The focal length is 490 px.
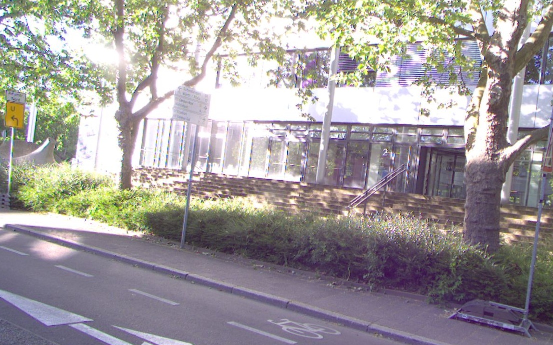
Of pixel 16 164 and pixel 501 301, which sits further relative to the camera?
pixel 16 164

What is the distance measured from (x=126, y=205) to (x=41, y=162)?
281 inches

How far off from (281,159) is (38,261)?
21.9 m

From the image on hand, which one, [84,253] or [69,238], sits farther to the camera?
[69,238]

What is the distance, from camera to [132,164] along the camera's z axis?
14.6 m

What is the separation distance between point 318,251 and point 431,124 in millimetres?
14257

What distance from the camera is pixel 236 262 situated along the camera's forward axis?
34.6 ft

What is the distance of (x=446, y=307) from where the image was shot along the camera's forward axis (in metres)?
7.73

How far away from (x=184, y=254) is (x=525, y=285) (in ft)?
22.7

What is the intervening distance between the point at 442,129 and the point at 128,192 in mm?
17714

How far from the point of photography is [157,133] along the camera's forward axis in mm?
33520

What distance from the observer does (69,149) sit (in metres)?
55.9

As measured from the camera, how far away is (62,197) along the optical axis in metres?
15.3

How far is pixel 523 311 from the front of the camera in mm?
6748

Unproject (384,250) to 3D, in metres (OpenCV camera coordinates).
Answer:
(1.95, 1.34, 8.62)

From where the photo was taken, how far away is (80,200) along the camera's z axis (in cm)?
1449

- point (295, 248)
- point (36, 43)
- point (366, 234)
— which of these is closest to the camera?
point (366, 234)

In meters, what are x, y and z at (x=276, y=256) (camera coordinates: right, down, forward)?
(0.03, 1.69, 10.30)

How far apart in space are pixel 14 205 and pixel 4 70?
10.5m

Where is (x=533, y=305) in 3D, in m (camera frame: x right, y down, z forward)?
(3.93, 1.96, 7.06)

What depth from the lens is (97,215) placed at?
14003 mm

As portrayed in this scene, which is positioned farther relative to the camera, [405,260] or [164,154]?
[164,154]

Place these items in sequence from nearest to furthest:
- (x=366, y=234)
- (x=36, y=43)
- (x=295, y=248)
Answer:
(x=366, y=234) → (x=295, y=248) → (x=36, y=43)
